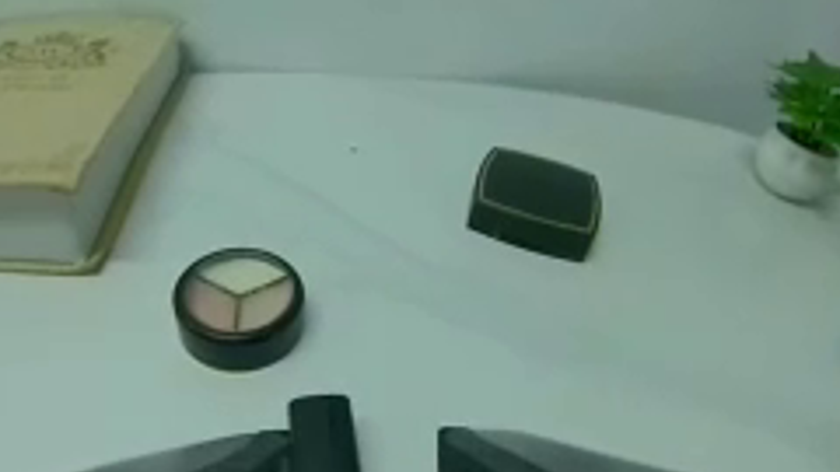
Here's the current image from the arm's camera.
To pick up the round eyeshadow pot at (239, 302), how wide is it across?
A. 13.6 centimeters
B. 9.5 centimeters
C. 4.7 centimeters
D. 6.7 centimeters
C. 4.7 centimeters
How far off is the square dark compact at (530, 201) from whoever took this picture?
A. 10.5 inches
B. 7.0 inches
A. 10.5 inches
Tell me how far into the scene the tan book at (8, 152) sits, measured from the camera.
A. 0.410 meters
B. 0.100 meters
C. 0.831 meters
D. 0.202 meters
D. 0.202 meters
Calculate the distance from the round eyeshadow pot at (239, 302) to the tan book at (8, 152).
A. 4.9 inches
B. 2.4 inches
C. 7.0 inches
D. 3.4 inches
A. 4.9 inches
